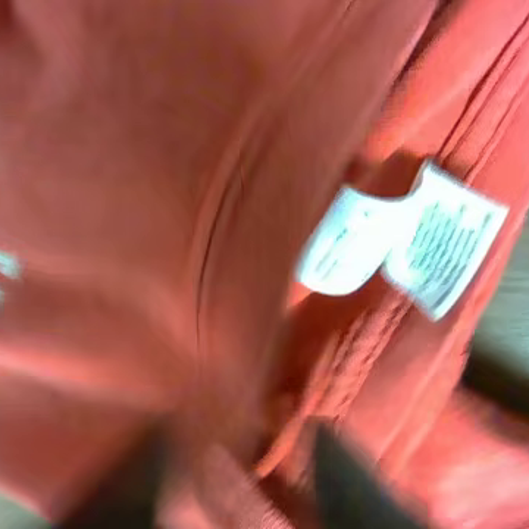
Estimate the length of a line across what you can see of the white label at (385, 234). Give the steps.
Real size ~ 3.9 cm
Opposite edges: (333, 203), (468, 284)
Apparent size = sqrt((468 - 333)**2 + (284 - 203)**2) = 157 px
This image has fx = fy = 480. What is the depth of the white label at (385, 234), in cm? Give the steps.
Depth = focal length * real size / apparent size = 480 * 3.9 / 157 = 11.9 cm
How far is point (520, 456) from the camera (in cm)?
14.6
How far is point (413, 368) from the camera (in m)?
0.129
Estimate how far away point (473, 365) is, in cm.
16.9
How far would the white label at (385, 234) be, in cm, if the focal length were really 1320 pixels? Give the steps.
Depth = focal length * real size / apparent size = 1320 * 3.9 / 157 = 32.8 cm
